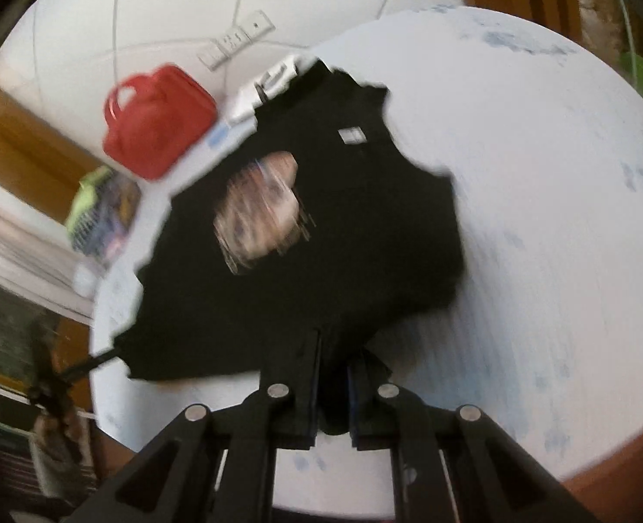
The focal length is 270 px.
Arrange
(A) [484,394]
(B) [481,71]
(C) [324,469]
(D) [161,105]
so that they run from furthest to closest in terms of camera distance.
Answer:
(D) [161,105], (B) [481,71], (C) [324,469], (A) [484,394]

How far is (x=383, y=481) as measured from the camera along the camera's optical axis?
0.16 m

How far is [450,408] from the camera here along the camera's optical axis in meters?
0.16

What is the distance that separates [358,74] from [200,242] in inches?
15.43

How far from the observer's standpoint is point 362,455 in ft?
0.57

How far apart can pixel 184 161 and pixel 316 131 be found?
0.47 meters

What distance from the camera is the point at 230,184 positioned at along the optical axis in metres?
0.41

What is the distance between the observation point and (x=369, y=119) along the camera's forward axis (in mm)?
303

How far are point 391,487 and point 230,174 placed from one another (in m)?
0.48

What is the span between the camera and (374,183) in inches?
10.48

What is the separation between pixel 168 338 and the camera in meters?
0.34

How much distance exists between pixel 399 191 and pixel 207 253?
0.916ft

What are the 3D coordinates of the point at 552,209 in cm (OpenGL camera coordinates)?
(20.3, 4.9, -16.7)

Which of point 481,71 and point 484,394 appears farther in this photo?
point 481,71

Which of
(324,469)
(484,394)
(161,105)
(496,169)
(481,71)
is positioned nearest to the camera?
(484,394)

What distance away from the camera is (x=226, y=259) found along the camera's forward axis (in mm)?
341

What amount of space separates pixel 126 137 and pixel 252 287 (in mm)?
594

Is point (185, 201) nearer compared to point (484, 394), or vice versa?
point (484, 394)

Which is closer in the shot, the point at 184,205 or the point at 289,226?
the point at 289,226

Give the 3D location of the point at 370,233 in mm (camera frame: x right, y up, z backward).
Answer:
(46, 26, -245)

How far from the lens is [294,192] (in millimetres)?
323

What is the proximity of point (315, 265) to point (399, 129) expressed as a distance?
19.2 centimetres

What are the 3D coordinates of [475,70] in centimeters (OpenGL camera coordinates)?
(21.8, 27.9, -26.3)
